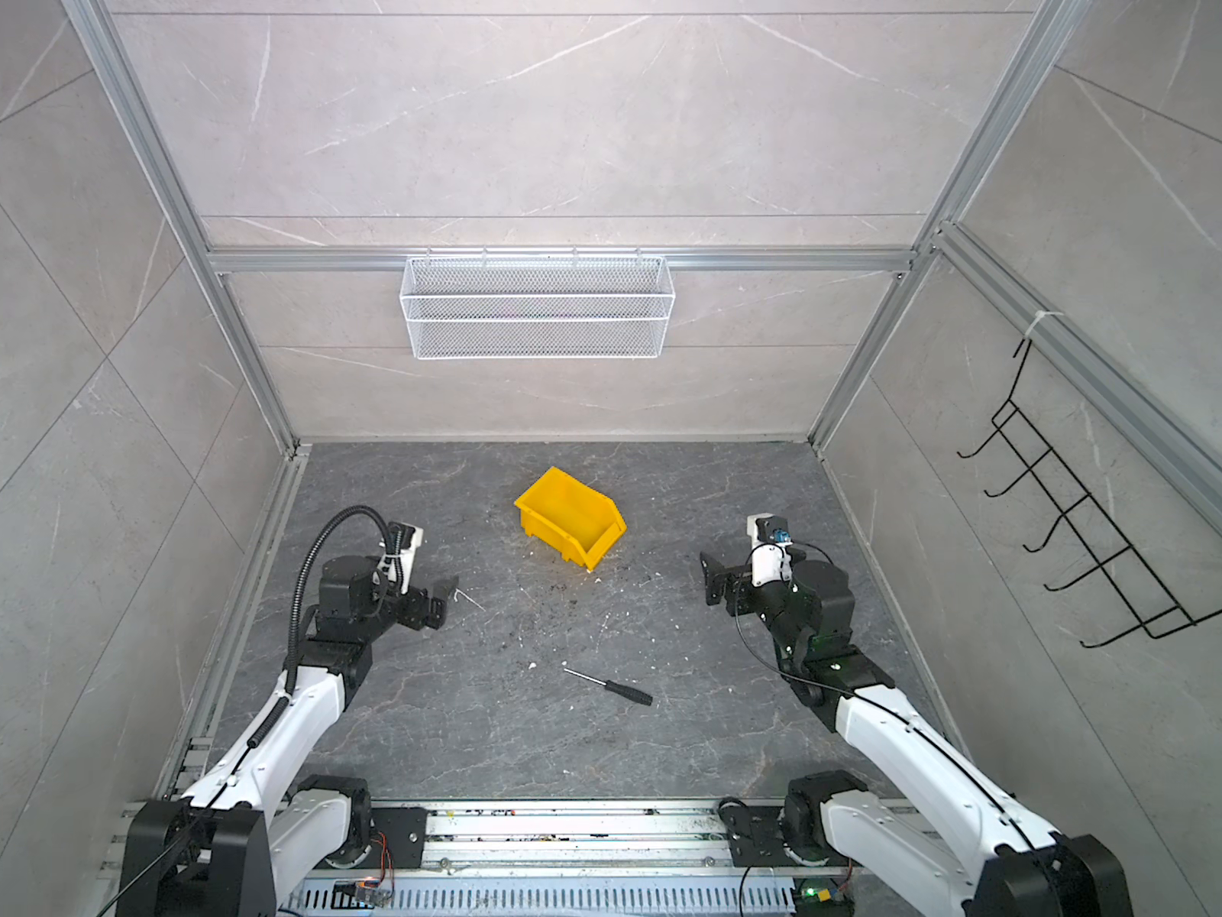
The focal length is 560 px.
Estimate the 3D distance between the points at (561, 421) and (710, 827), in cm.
79.4
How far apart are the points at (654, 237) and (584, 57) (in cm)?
28.1
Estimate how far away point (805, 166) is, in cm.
85.4
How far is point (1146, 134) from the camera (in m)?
0.625
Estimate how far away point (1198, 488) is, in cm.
54.5
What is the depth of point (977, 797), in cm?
45.7
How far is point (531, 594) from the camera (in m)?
0.990
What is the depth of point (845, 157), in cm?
84.1
